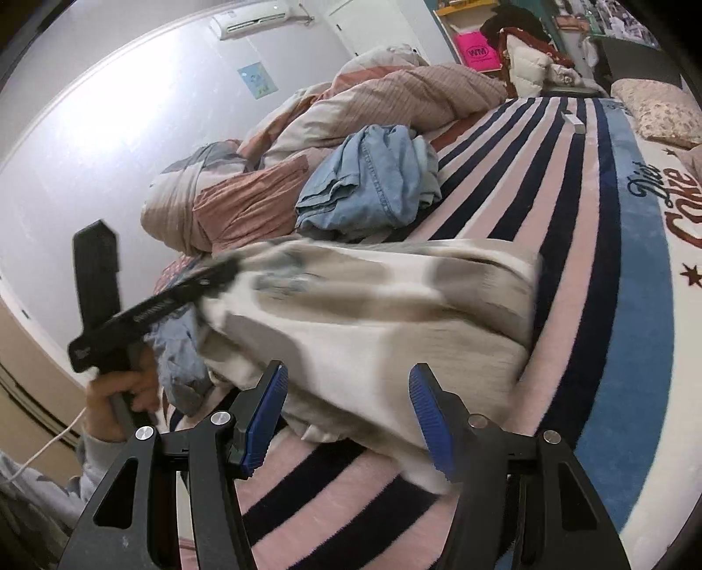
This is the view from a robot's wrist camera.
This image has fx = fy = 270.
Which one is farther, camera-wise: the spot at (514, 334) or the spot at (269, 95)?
The spot at (269, 95)
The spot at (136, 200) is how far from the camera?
1611 millimeters
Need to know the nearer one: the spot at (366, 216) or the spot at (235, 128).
The spot at (366, 216)
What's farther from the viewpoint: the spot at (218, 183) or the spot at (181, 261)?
The spot at (181, 261)
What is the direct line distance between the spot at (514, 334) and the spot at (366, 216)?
255 millimeters
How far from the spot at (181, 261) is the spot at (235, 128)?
1790 millimeters
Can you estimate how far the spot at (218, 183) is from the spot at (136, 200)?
1837 millimeters
